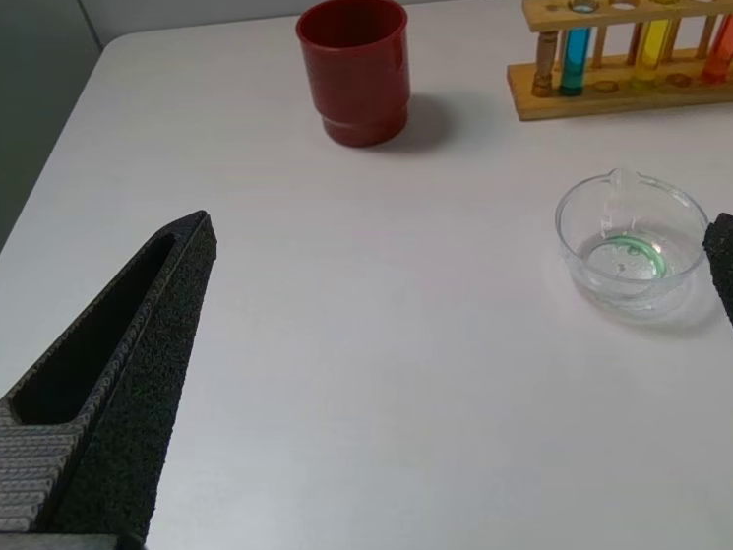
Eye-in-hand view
Q: Which object has the greater depth, the spot at (428, 446) or the spot at (470, 272)?
[A] the spot at (428, 446)
[B] the spot at (470, 272)
A: B
Q: Next: the spot at (218, 516) or the spot at (270, 38), which is closer to the camera?
[A] the spot at (270, 38)
[B] the spot at (218, 516)
A: B
Q: From the camera's viewpoint, is the spot at (662, 18) closer in than the spot at (50, 188)?
[A] Yes
[B] No
A: A
Q: I need to know: is the spot at (174, 198) over 100 cm from the camera?
[A] Yes
[B] No
A: B
Q: What's the spatial distance between the spot at (662, 18) and the spot at (470, 272)?
[A] 10.9 cm
[B] 110.5 cm
[C] 23.6 cm
[D] 51.0 cm
A: C
